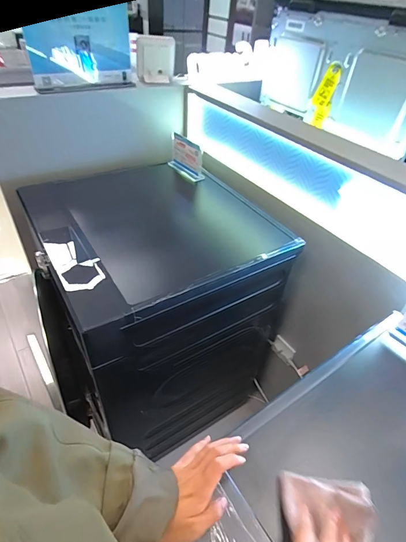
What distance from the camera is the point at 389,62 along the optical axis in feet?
2.768

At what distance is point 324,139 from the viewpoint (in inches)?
42.99

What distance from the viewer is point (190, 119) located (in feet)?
3.852

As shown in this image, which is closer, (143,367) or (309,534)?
(309,534)

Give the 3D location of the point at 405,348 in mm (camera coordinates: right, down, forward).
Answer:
(383, 147, 613)

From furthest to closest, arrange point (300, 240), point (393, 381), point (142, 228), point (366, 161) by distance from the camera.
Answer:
point (142, 228), point (366, 161), point (300, 240), point (393, 381)

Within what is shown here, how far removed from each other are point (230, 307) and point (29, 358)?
1435mm

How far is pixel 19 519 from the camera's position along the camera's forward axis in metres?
0.195

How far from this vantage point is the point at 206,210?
1.194 meters

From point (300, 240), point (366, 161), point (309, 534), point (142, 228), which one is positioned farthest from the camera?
point (142, 228)

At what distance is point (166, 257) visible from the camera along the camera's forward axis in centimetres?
130.2

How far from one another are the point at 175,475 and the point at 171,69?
121.1cm

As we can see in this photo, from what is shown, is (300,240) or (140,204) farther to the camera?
(140,204)

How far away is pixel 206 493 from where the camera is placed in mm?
367

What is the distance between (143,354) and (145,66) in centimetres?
90.5

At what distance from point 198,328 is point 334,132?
29.24 inches

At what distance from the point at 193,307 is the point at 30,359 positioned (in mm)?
1428

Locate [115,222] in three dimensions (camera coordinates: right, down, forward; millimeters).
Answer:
(-308, -172, 1141)

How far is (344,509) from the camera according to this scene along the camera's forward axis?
15.09 inches

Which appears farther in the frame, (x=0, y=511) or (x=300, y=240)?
(x=300, y=240)

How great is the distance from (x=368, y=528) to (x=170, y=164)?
1039 millimetres

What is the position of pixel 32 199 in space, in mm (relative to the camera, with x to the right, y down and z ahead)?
(-556, -233, 1053)

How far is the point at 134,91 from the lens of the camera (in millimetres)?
1169
